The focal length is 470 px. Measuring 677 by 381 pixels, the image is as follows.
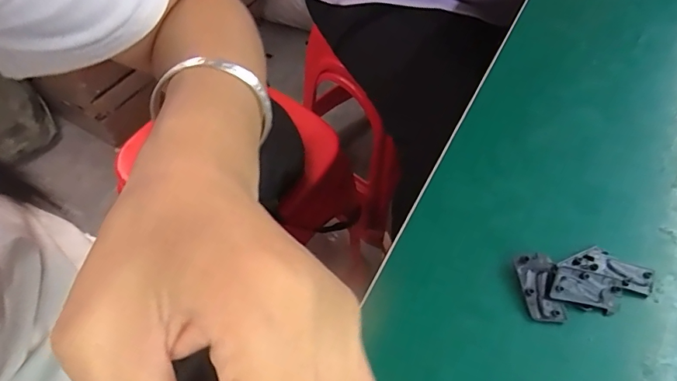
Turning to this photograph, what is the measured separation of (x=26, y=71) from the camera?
10.51 inches

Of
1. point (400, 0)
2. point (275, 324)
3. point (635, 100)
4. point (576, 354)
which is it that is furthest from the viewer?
point (400, 0)

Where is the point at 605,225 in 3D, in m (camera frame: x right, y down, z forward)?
(0.144, 0.019, 0.252)

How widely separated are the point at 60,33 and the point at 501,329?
0.267 m

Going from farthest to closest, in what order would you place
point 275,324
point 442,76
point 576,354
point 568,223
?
point 442,76 > point 568,223 > point 576,354 > point 275,324

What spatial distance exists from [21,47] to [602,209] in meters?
0.325

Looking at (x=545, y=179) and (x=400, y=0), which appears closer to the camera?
(x=545, y=179)

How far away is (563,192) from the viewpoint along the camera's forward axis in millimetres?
269

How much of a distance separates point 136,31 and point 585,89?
0.953 feet

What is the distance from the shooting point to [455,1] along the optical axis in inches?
23.33

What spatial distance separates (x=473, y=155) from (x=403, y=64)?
0.262 m

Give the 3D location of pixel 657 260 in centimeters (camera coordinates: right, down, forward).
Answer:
(16.4, 3.6, 23.9)

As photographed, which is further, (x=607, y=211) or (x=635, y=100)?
(x=635, y=100)

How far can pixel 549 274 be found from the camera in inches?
9.01

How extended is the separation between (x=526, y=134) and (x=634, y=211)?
0.077 metres

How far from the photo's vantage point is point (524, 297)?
22.7cm

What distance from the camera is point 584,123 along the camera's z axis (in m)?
0.305

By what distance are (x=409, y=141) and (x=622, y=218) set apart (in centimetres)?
35.1

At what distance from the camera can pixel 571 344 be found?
0.706ft

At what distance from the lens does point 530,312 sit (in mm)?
223

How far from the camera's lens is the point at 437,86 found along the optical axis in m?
0.497

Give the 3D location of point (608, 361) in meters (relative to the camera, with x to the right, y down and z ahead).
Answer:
(0.122, 0.077, 0.211)
